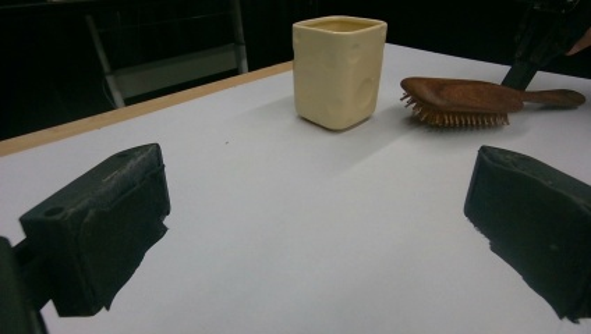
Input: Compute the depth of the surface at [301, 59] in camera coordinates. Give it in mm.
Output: 326 millimetres.
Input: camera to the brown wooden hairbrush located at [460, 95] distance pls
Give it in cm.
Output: 32.7 centimetres.
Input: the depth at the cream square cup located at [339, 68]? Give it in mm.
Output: 302 millimetres.
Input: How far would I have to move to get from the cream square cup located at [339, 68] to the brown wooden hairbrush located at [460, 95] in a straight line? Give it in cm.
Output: 14.0 centimetres.
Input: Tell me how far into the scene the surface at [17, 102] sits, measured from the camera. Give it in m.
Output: 1.295 metres.
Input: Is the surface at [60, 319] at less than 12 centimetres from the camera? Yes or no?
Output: No.
